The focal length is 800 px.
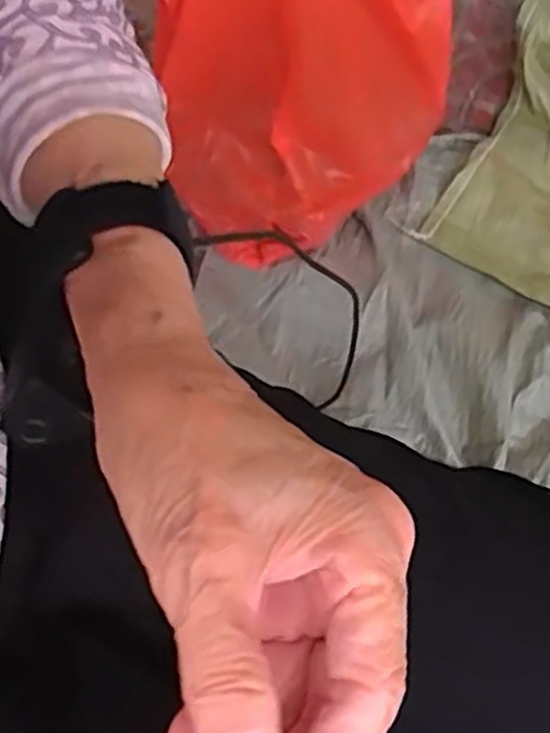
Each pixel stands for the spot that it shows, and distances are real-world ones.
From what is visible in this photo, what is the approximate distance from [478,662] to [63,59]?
0.873 feet

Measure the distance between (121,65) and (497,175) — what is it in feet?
2.069

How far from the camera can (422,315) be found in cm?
79.9

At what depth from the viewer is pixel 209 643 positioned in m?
0.193

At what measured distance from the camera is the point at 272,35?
0.677 m

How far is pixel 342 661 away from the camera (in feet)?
0.664

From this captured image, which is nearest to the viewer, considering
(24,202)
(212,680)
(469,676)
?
(212,680)

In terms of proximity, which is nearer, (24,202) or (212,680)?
(212,680)

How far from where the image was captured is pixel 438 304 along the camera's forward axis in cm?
80.4

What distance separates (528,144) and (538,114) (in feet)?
0.124

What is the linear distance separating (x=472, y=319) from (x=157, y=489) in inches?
25.01

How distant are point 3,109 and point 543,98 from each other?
722mm

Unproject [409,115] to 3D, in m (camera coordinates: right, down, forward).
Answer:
(0.132, -0.241, 0.783)

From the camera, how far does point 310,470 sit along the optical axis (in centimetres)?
21.5

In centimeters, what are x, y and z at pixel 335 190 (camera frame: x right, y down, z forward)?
(6.3, -17.5, 81.3)

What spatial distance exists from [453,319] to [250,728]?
25.67 inches

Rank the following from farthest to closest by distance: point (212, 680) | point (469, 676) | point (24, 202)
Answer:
1. point (24, 202)
2. point (469, 676)
3. point (212, 680)

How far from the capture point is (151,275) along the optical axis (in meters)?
0.253

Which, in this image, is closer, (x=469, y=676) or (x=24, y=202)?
(x=469, y=676)

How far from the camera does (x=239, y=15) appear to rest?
680 mm

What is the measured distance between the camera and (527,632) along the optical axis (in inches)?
11.06

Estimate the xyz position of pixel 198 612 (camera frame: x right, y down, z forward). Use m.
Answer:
(-0.018, 0.061, 0.195)
